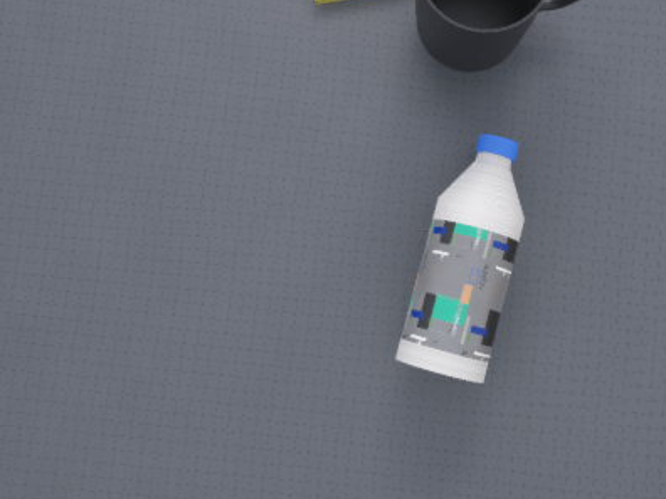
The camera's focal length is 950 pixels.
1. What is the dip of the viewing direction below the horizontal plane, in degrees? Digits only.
85
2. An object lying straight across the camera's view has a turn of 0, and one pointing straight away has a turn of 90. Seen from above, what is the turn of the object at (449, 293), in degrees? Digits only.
74
